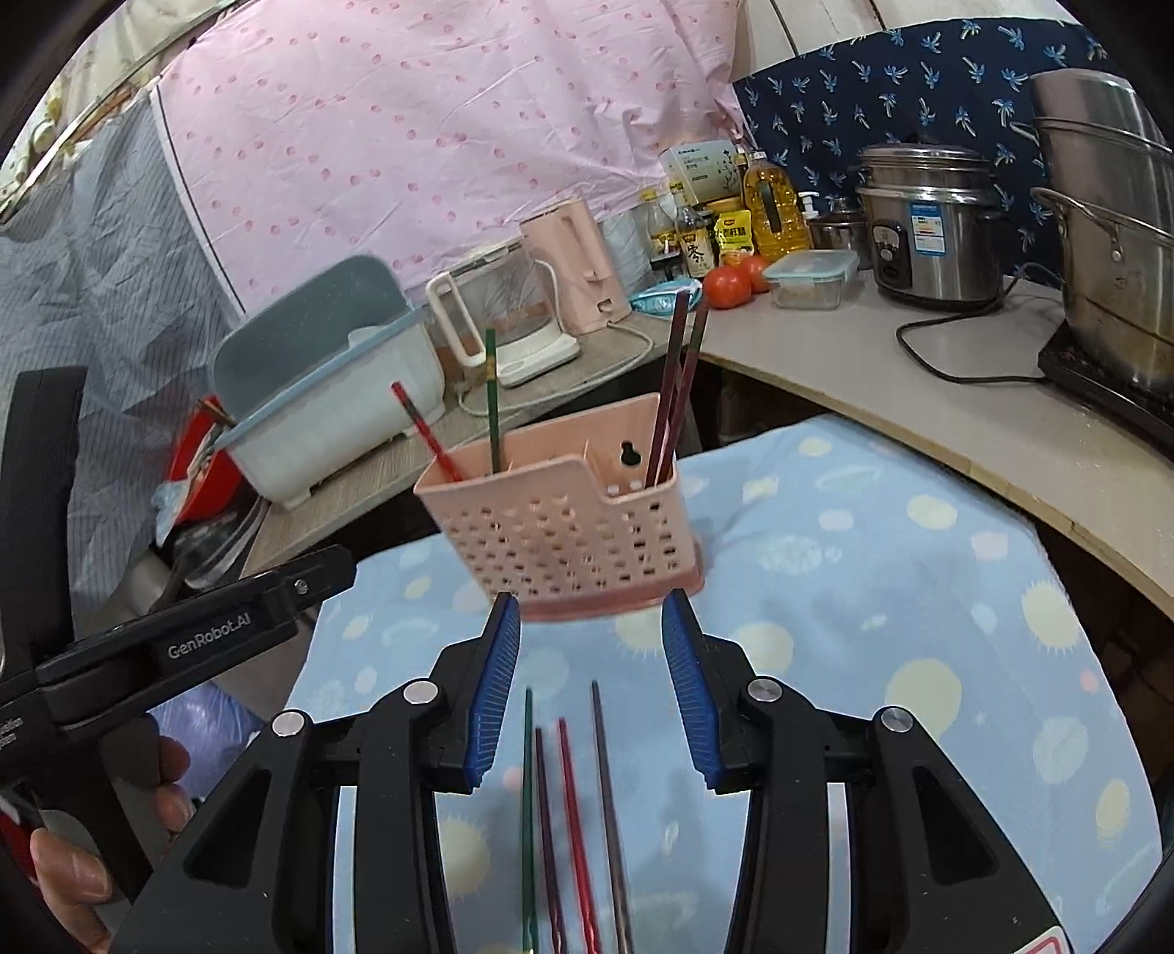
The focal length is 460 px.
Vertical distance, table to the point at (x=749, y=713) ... 193 mm
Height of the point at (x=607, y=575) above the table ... 39 mm
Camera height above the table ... 272 mm
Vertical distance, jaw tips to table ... 174 mm
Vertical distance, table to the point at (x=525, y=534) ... 92 mm
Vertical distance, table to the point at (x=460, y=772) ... 209 mm
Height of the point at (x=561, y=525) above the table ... 94 mm
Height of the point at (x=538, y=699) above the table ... 0 mm
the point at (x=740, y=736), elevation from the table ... 193 mm
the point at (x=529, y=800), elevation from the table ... 0 mm
